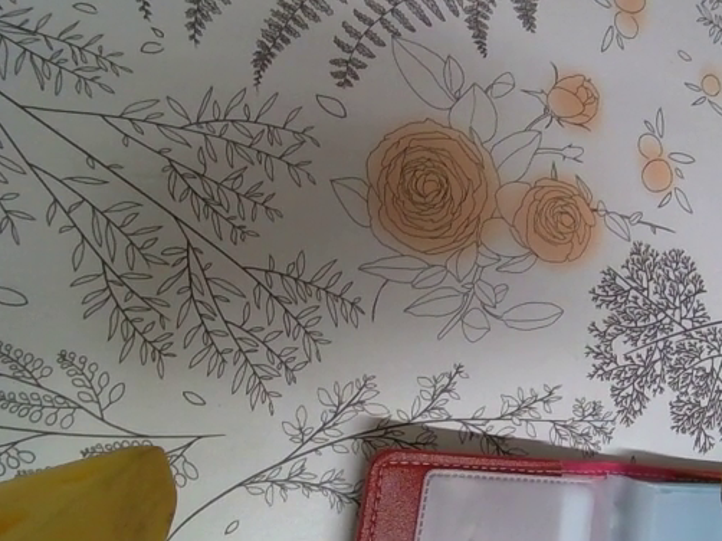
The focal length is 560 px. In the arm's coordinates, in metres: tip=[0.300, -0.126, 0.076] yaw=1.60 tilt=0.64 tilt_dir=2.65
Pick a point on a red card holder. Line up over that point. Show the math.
Red card holder: at (394, 488)
Spot straight below the gripper: (367, 410)
Offset right in the picture ≈ 0.005 m
Offset up in the picture ≈ -0.020 m
Picture right, in the arm's axes = (cos(yaw), sin(yaw)) = (cos(1.60), sin(1.60)) = (-0.029, 1.000)
Picture up, in the arm's axes = (-sin(yaw), cos(yaw)) = (-1.000, -0.029)
Move = offset right * picture right + offset up * picture up = 0.005 * (-0.029, 1.000) + (-0.020) * (-1.000, -0.029) = (0.020, 0.006) m
New position = tip + move = (0.300, -0.126) + (0.020, 0.006) = (0.320, -0.120) m
Length of the move = sqrt(0.020^2 + 0.006^2) = 0.021 m
Lined up to begin with (within 0.02 m)? 0.021 >= 0.02, so no
